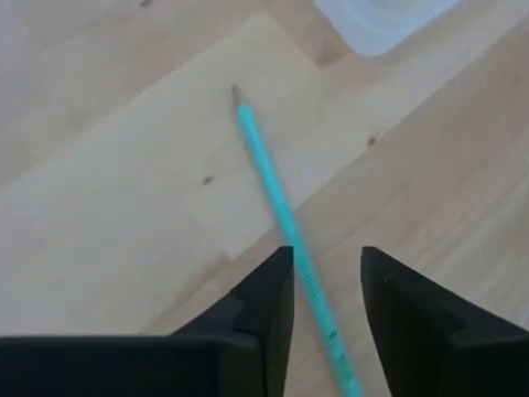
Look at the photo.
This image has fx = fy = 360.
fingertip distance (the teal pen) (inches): 2
